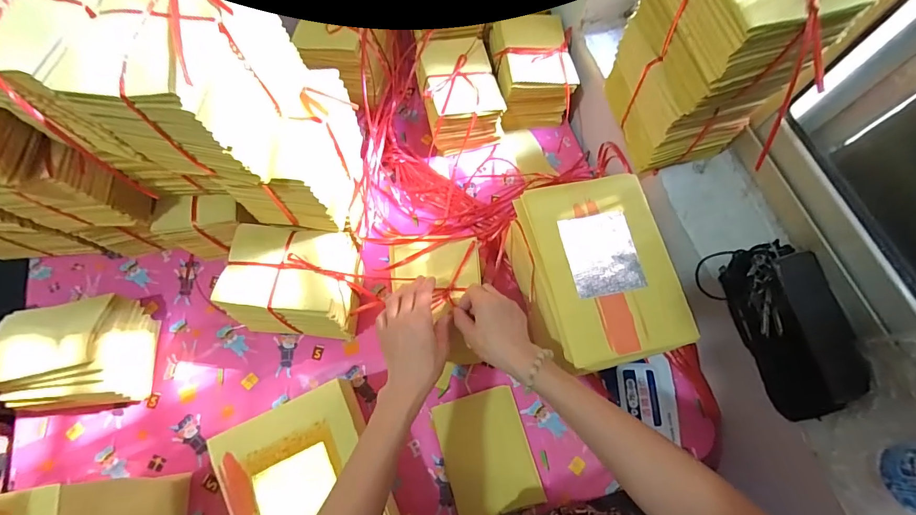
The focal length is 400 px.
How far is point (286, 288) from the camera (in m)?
0.539
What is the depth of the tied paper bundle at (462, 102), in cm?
75.0
